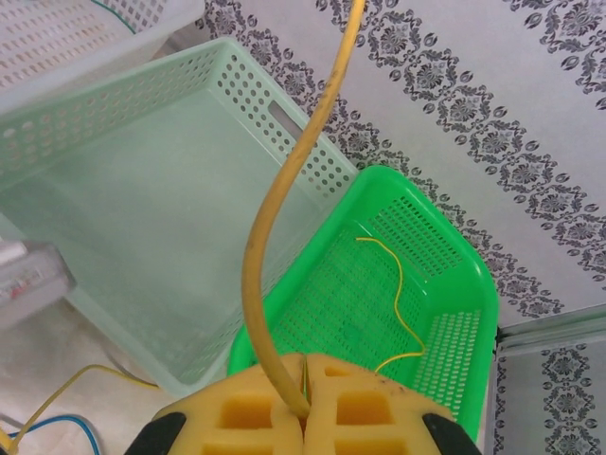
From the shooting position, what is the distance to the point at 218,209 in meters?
0.442

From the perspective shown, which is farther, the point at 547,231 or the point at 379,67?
the point at 547,231

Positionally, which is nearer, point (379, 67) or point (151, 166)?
point (151, 166)

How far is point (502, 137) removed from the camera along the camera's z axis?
45.5 centimetres

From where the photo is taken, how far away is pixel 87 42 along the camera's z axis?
1.429 ft

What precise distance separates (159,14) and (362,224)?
0.376 m

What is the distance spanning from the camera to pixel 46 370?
0.974 feet

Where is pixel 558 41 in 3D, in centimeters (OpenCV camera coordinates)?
(25.6, -19.1, 36.9)

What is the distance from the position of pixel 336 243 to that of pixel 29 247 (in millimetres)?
395

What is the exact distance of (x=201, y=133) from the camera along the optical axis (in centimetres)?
47.4

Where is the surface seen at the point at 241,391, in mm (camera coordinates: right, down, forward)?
(-12, 31, 71)

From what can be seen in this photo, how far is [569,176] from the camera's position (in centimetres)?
45.6

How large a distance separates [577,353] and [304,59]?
1.988ft

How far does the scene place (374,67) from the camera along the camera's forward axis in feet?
1.495

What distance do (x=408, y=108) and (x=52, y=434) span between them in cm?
49.2

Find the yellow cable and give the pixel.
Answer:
[253,246]

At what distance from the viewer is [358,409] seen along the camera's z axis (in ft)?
0.236

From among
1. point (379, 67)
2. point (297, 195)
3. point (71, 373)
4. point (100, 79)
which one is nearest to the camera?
point (71, 373)
